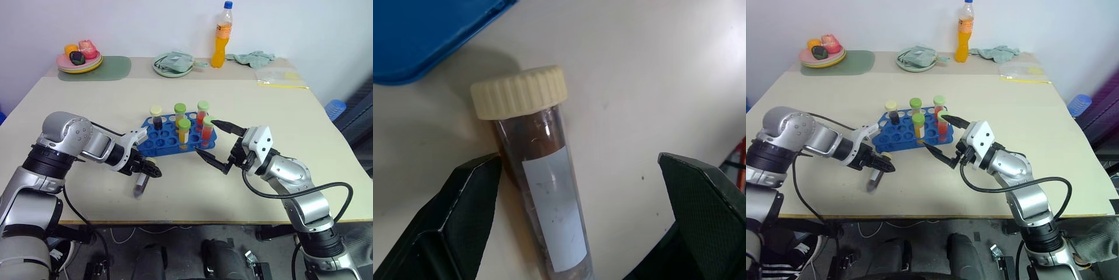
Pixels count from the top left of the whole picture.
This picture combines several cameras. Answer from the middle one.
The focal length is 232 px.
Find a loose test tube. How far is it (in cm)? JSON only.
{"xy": [545, 192], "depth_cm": 9.3}
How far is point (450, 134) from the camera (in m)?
0.095
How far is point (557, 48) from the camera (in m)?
0.117
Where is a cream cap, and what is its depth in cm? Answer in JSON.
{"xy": [518, 91], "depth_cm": 7.9}
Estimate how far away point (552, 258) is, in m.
0.104
